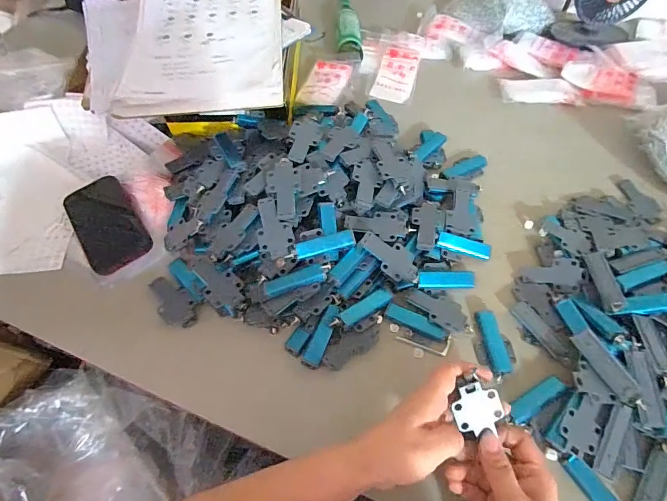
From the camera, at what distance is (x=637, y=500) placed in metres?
0.377

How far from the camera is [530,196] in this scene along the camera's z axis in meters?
0.574

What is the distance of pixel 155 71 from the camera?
53.0 centimetres

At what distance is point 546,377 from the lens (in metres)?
0.438

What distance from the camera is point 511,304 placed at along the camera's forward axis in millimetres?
486

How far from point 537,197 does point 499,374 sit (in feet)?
0.917

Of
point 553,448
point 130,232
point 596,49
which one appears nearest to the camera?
point 553,448

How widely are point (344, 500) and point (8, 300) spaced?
48.4 centimetres

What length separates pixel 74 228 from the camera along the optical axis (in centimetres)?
55.4

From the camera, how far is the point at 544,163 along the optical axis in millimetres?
609

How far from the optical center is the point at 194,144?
1.972ft

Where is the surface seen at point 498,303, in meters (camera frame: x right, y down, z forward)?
(0.206, 0.066, 0.487)

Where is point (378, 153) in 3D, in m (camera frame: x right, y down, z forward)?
(0.061, -0.131, 0.525)

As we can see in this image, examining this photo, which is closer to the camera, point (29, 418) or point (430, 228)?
point (430, 228)

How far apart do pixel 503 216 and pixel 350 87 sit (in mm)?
364

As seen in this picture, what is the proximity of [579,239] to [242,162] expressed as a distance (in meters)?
0.460

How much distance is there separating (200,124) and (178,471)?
607 mm

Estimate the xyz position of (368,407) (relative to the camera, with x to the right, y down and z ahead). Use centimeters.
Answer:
(4.0, 18.2, 45.2)

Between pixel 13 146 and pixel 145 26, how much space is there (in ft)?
0.889

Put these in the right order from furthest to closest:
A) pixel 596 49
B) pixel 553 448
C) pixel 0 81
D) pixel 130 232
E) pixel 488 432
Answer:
pixel 596 49 → pixel 0 81 → pixel 130 232 → pixel 553 448 → pixel 488 432

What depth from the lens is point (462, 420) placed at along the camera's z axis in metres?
0.350

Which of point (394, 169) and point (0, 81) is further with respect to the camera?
point (0, 81)
